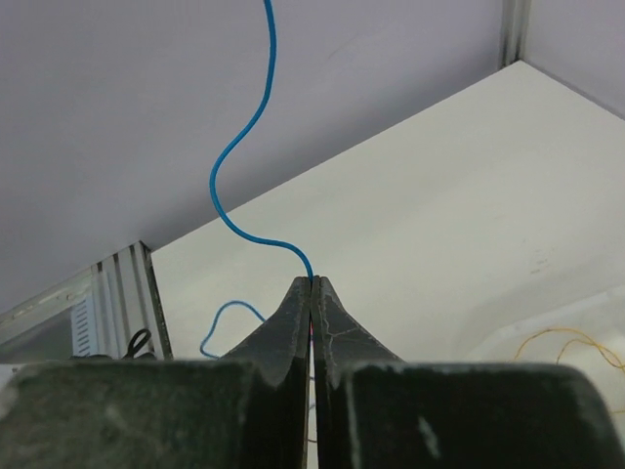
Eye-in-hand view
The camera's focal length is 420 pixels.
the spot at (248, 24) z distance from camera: 54.6cm
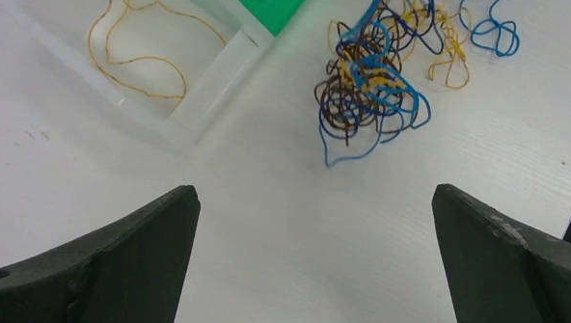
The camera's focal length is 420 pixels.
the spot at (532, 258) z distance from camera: 7.9cm
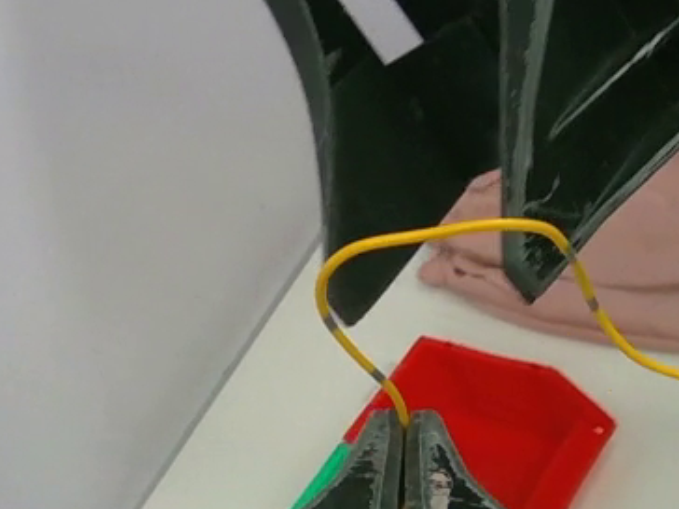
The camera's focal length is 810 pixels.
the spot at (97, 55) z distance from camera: 83.2cm
